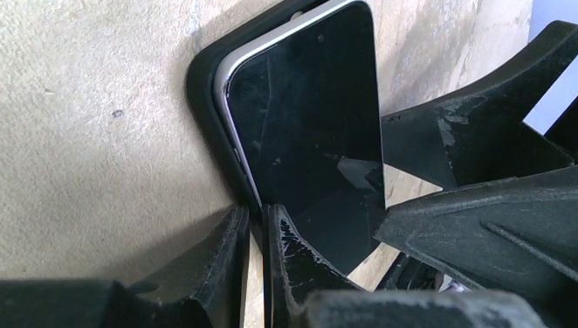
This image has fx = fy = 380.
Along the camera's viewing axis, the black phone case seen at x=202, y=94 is 11.9 centimetres out.
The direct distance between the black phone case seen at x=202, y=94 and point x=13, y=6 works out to 5.3 centimetres.
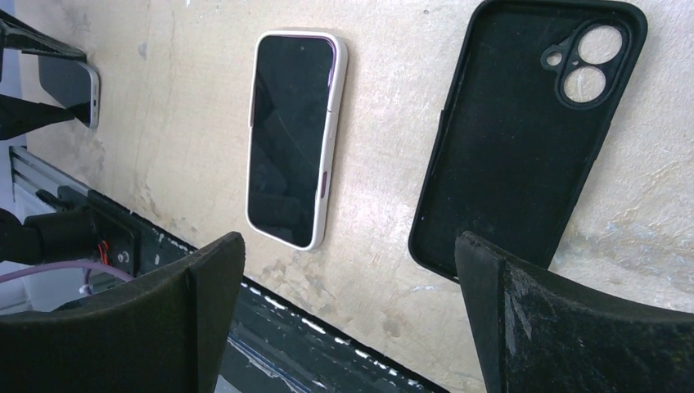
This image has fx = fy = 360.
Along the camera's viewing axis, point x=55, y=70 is 44.4 centimetres out.
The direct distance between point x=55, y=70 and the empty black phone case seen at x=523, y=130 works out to 55.0 centimetres.
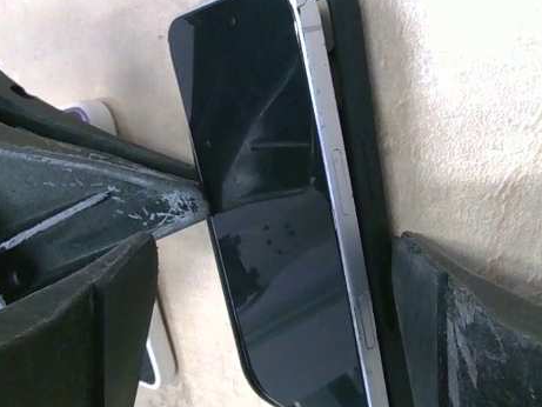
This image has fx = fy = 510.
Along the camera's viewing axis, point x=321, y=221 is 14.5 centimetres out.
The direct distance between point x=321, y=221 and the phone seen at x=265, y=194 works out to 2.3 centimetres.
